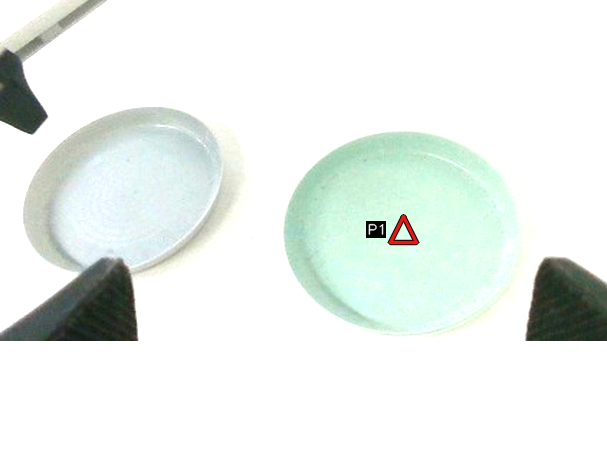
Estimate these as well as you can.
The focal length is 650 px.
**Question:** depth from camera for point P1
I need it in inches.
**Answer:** 20.8 in

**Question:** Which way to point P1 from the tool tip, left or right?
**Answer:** right

